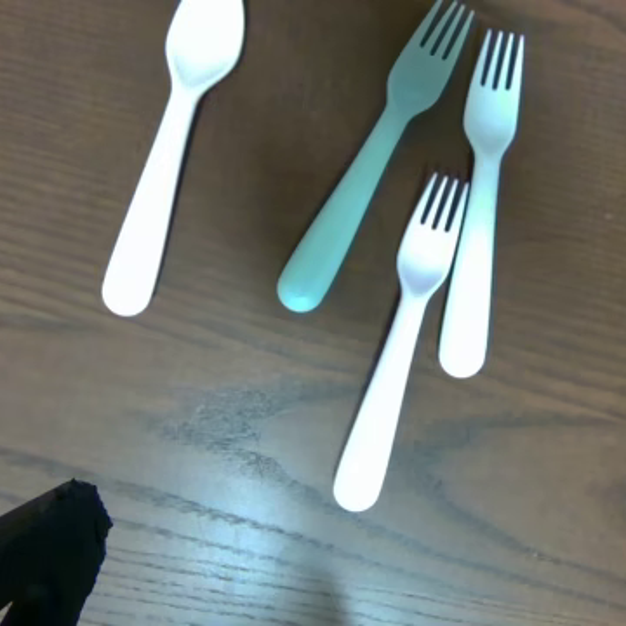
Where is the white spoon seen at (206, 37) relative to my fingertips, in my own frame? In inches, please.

left by 2.8 in, up by 2.9 in, forward by 8.5 in

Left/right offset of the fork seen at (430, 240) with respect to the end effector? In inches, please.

right by 1.3 in

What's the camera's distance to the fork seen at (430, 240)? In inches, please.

about 10.5 in

